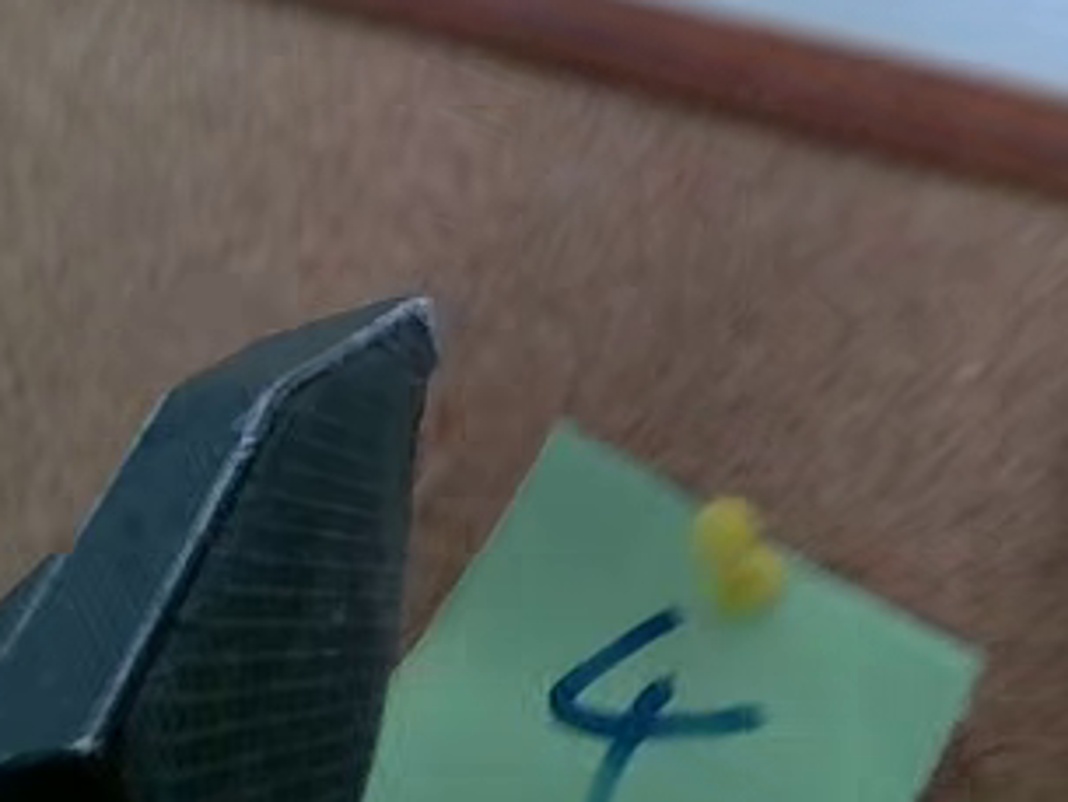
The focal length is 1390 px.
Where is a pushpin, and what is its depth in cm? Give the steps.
Location: (740, 562)
Edges: (717, 502), (759, 606)
Span in pixels = √((759 - 717)² + (606 - 502)²) = 112 px
Actual span ≈ 1.2 cm
Depth = focal length · actual span / span in pixels = 1390 · 1.2 / 112 = 14.9 cm
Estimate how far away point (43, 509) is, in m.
0.150
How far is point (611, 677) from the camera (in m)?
0.137
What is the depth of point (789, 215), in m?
0.182
